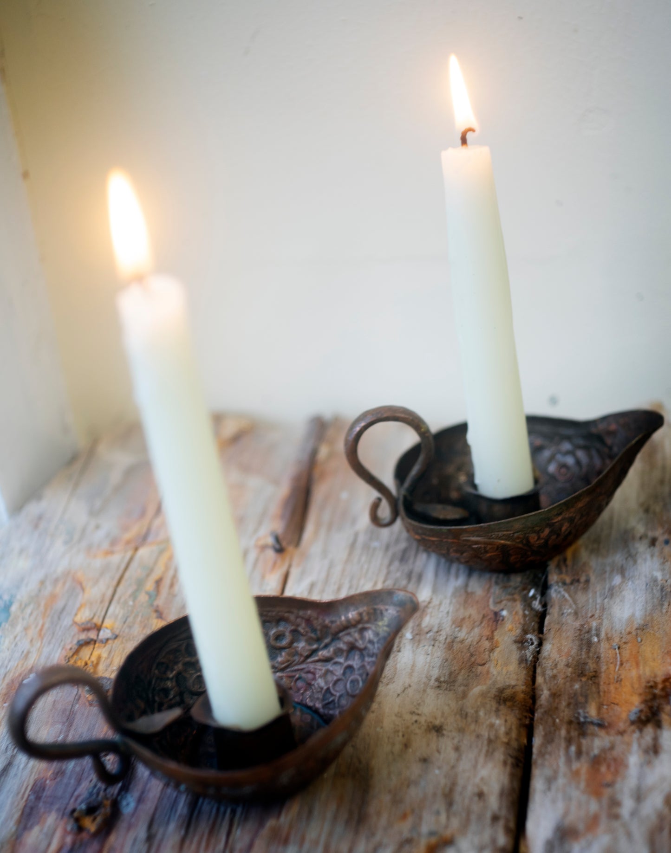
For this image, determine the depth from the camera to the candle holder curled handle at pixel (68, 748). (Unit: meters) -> roughly 0.373 metres
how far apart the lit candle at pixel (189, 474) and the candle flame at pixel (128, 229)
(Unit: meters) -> roughly 0.077 metres
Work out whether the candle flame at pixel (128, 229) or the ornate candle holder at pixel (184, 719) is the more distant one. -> the ornate candle holder
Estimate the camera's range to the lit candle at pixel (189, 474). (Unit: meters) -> roughly 0.355 metres
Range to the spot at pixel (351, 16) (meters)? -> roughly 0.551 metres
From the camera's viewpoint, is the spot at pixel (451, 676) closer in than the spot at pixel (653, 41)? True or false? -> true
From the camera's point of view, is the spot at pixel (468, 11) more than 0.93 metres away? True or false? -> false
